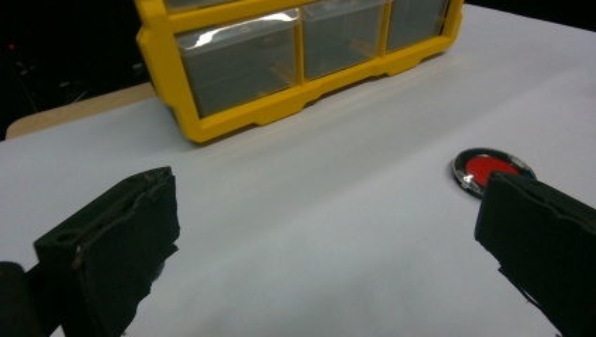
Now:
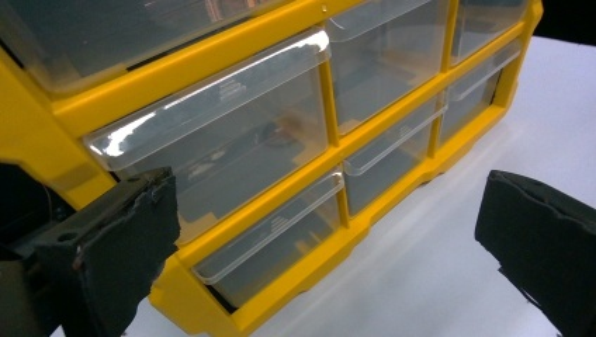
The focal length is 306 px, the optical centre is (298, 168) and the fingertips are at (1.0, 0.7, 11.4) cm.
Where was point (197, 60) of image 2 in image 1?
out of view
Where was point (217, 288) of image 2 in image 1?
[190, 69]
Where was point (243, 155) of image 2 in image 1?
out of view
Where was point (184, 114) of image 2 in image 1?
out of view
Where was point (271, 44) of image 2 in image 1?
out of view
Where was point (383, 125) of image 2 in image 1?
out of view
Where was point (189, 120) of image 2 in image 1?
out of view
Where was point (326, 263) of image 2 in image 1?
[279, 105]
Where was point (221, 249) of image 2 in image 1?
[199, 30]
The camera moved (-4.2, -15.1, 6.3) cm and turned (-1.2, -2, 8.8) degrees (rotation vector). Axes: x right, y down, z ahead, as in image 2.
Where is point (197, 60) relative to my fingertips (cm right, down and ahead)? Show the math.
Same point in image 1: out of view, so can't triangulate
Depth: about 12.3 cm
Right of the camera = (x - centre x) * depth / focal length = (197 - 298) * 12.3 / 306 = -4.1 cm
Down from the camera = (y - centre y) * depth / focal length = (60 - 168) * 12.3 / 306 = -4.3 cm
Offset = (right, down, depth) - fingertips = (-4.1, -4.3, 12.3) - (1.0, 0.7, 11.4) = (-5.1, -5.0, 0.9) cm
Would closing now pinch that exact spot? no
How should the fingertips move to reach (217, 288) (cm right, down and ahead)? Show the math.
Same point in image 1: (190, 69)
Lens distortion: small
Corrected for the turn = (190, 69) rotated by (1.2, 2, -8.8) degrees = (187, 80)
Disparity in y = 80 - 288 = -208 px
Pixels from centre = 80 - 168 = -88 px
Depth = (focal length * move down - pixels from centre * move ahead) / disparity = (306 * (-15.1) - (-88) * 6.3) / (-208) = (-4620.6 - (-554.4)) / (-208) = -4066.2 / (-208) = 19.5 cm
Right of the camera = (x - centre x) * depth / focal length = (217 - 298) * 19.5 / 306 = -5.2 cm
Down from the camera = (y - centre y) * depth / focal length = (288 - 168) * 19.5 / 306 = 7.6 cm
Offset = (right, down, depth) - fingertips = (-5.2, 7.6, 19.5) - (1.0, 0.7, 11.4) = (-6.2, 6.9, 8.1) cm
Would closing now pinch that exact spot? no
